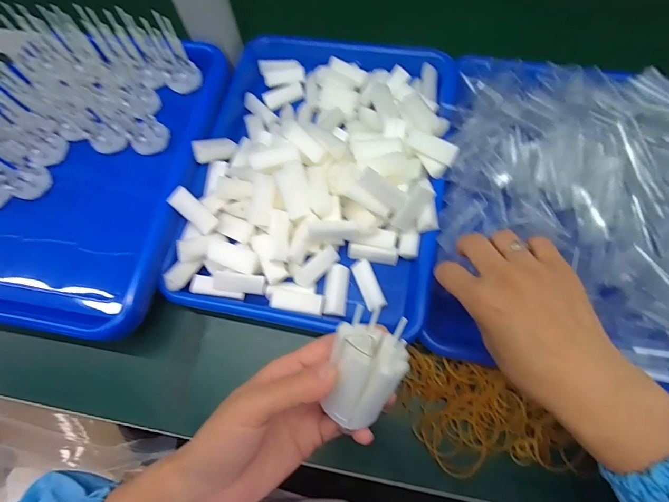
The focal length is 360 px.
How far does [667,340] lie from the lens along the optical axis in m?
0.311

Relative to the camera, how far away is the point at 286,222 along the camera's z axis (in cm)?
32.5

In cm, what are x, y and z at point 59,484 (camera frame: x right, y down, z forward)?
(-19.3, 16.4, 25.3)

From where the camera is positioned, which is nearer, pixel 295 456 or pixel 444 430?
pixel 295 456

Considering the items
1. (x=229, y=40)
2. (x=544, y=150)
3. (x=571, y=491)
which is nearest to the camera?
(x=571, y=491)

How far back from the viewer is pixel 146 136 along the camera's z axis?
373 mm

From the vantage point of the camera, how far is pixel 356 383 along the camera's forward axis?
0.710 ft

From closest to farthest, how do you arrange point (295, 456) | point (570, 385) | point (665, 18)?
point (570, 385) → point (295, 456) → point (665, 18)

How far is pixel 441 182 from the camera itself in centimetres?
34.7

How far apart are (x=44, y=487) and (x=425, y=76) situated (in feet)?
1.636

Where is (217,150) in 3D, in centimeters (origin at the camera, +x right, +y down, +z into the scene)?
(-12.2, -10.4, 37.4)

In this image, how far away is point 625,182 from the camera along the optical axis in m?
0.285

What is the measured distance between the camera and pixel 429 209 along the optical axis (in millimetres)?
318

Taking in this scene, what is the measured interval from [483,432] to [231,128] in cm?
39.0

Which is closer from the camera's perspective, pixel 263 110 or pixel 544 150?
pixel 544 150

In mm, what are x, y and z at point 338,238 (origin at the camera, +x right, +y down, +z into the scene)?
(4, -12, 341)

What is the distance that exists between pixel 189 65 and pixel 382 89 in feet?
0.705

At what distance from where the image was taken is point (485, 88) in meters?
0.367

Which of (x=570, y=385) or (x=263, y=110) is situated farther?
(x=263, y=110)

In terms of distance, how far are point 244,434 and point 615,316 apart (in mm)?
304

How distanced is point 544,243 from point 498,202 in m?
0.089

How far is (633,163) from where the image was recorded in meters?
0.284

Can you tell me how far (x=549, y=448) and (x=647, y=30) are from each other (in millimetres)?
596
